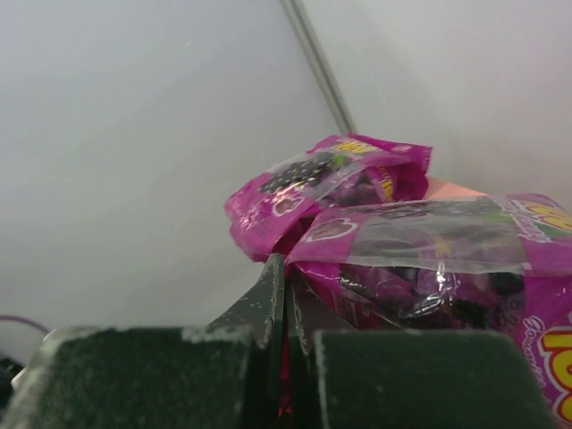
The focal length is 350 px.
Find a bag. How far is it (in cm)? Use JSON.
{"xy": [354, 170], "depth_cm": 28.5}
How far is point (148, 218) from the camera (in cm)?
80.7
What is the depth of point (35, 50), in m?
0.621
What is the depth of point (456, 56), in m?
0.364
